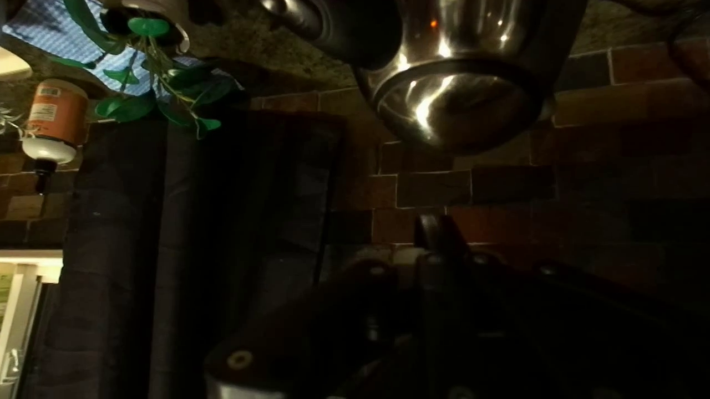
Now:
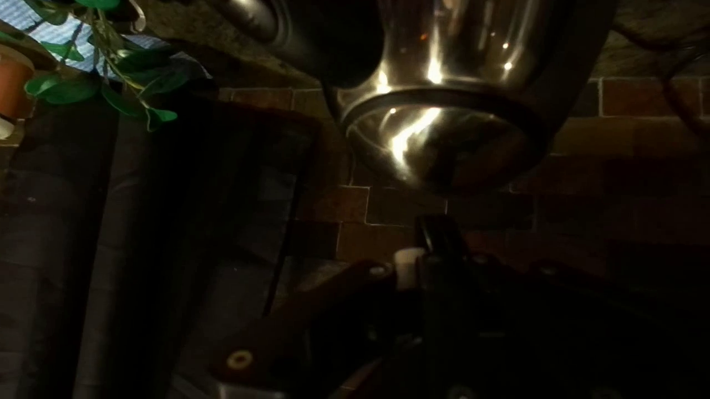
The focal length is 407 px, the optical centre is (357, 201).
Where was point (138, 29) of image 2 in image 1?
[183, 50]
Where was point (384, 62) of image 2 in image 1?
[403, 46]
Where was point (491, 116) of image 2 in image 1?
[495, 78]
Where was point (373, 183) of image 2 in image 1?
[400, 170]
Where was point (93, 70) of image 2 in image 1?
[150, 89]
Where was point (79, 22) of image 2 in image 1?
[134, 50]
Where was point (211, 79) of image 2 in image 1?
[243, 90]
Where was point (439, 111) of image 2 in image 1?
[452, 78]
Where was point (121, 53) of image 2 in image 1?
[171, 72]
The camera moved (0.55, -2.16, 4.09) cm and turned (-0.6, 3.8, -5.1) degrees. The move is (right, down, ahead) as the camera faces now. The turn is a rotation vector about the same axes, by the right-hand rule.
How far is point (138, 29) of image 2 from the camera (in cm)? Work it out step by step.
Match in image 1: (183, 50)
Lens distortion: small
Corrected for the turn = (183, 50) rotated by (0.6, -3.8, 5.1) degrees = (164, 24)
Parallax in x = 164 - 138 = 26 px
Pixels from centre = 164 - 357 = -193 px
Depth = (focal length * move right - pixels from centre * move ahead) / parallax = (407 * 0.55 - (-193) * 4.09) / 26 = (223.85 - (-789.37)) / 26 = 1013.22 / 26 = 39.0 cm
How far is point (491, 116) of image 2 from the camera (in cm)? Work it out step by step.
Match in image 1: (495, 78)
Lens distortion: small
Corrected for the turn = (495, 78) rotated by (0.6, -3.8, 5.1) degrees = (476, 87)
Parallax in y = 87 - 116 = -29 px
Pixels from centre = 87 - 201 = -114 px
Depth = (focal length * move down - pixels from centre * move ahead) / parallax = (407 * (-2.16) - (-114) * 4.09) / (-29) = (-879.12 - (-466.26)) / (-29) = -412.86 / (-29) = 14.2 cm
